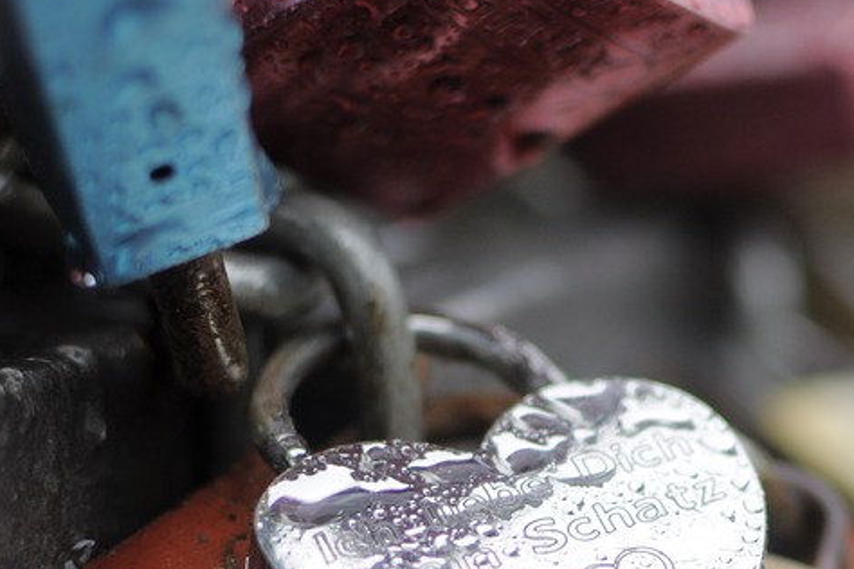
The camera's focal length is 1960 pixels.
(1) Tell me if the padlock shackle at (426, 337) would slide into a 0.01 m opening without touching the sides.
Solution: no
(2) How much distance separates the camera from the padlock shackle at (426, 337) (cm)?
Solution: about 18.5 cm
